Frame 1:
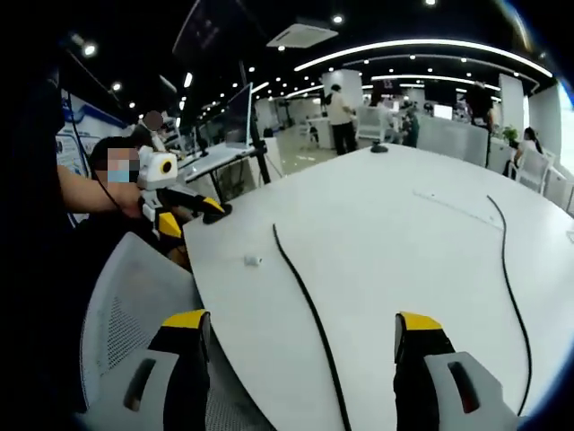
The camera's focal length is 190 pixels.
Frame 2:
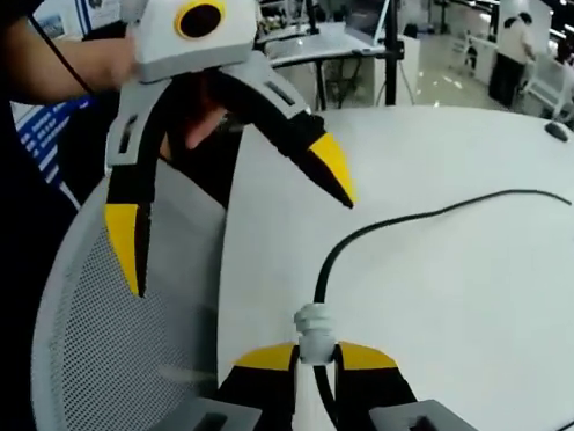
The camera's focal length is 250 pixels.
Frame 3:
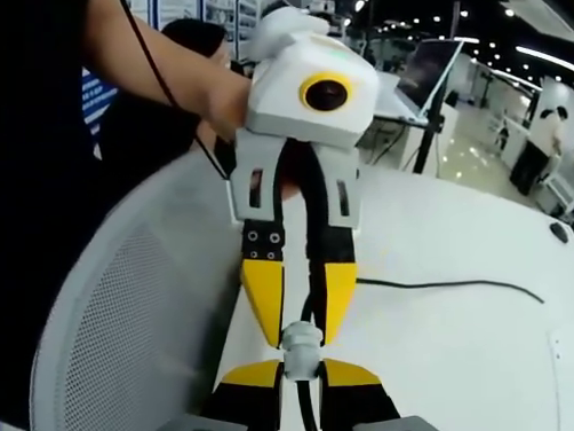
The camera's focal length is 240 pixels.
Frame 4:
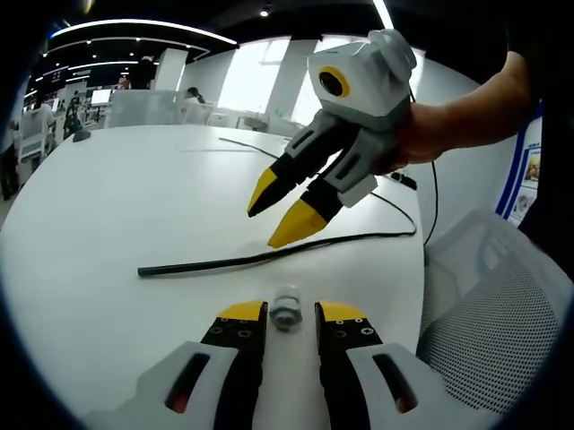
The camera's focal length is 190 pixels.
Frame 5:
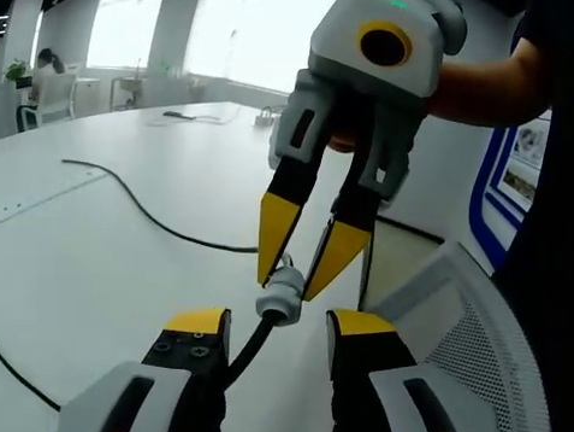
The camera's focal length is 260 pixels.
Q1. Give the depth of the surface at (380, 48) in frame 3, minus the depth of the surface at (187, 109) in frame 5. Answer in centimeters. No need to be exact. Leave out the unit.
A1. 258

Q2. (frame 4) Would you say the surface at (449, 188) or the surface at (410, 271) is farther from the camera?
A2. surface at (449, 188)

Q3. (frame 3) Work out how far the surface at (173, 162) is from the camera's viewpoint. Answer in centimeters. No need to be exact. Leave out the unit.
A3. 29

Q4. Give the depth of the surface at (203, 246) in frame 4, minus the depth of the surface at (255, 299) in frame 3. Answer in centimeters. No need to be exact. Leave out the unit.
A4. 5

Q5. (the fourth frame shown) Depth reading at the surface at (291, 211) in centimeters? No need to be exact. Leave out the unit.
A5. 15

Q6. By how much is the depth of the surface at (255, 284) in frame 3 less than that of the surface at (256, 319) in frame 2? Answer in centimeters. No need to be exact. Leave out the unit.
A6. 13

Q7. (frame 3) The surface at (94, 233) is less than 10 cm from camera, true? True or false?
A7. false

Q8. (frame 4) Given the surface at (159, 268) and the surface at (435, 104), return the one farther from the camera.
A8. surface at (435, 104)

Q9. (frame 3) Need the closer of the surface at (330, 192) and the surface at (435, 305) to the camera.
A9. surface at (330, 192)

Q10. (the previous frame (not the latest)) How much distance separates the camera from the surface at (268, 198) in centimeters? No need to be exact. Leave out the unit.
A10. 19

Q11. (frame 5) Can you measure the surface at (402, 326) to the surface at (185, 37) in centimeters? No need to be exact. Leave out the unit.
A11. 334

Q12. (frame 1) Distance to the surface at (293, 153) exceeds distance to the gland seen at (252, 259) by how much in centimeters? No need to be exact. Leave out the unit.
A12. 406

